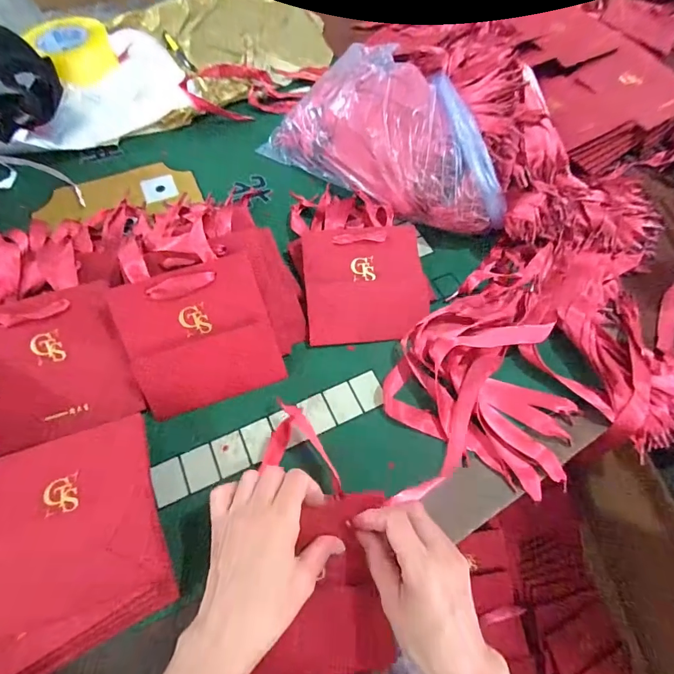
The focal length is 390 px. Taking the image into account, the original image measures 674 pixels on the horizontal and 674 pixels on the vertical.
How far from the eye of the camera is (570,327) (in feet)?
1.407

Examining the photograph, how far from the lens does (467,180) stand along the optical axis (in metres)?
0.464

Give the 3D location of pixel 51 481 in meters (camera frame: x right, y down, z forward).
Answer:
(-0.242, 0.122, 0.332)

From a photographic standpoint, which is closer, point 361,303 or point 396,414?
point 396,414

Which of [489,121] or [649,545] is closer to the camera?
[489,121]

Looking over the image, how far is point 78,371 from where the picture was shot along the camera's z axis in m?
0.395

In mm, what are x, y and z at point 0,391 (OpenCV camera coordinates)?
(-324, 52, 377)

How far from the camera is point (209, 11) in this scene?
0.718m

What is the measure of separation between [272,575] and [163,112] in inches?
24.90

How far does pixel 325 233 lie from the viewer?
0.472 m

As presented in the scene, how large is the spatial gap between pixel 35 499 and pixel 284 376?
23.7 centimetres

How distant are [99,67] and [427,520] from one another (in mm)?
786

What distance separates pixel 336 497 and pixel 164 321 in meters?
0.234

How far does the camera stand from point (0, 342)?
1.247 ft

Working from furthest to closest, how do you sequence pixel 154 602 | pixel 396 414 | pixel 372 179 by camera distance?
pixel 372 179 > pixel 396 414 > pixel 154 602

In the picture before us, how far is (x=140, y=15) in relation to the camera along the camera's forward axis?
2.316 ft

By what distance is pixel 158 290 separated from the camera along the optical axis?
37.8cm

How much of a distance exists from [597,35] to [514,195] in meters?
0.413

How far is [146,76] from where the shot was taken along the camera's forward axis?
24.13 inches

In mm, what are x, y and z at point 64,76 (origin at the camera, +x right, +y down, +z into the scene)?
(-409, -391, 589)

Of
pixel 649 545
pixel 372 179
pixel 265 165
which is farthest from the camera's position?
pixel 649 545

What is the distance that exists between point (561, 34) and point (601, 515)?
0.871 m

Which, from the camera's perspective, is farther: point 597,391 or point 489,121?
point 489,121
